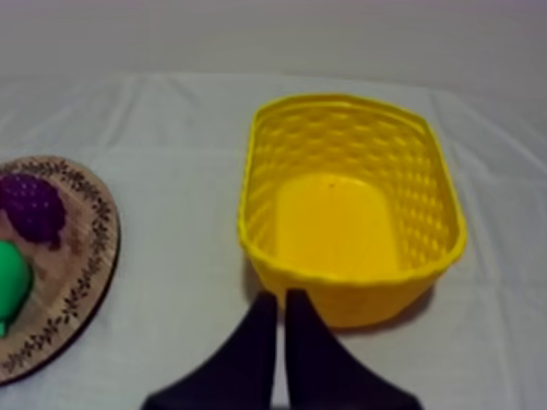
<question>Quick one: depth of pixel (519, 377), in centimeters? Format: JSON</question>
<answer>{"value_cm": 32.5}</answer>
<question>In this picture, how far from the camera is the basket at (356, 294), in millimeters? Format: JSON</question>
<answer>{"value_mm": 297}</answer>
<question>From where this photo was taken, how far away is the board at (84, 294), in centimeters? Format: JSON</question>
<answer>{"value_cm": 36.9}</answer>
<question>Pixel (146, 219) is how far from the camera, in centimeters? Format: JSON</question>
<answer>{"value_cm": 44.4}</answer>
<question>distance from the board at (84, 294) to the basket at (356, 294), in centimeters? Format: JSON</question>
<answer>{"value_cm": 25.1}</answer>
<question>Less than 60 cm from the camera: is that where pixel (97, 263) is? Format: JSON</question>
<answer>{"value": true}</answer>
